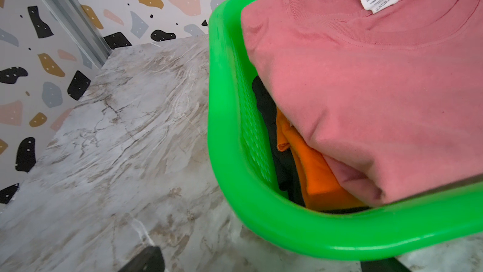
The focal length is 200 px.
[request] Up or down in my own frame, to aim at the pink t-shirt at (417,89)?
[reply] Up.
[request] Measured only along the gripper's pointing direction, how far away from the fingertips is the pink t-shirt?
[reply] ~7.8 centimetres.
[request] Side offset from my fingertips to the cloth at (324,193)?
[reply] 3.5 centimetres right.
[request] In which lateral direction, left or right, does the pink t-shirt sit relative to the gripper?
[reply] Right.
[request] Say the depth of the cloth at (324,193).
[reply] ~11.6 centimetres.
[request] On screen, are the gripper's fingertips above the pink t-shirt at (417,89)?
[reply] No.
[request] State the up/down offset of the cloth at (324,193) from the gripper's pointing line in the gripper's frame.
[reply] 0.9 centimetres up.
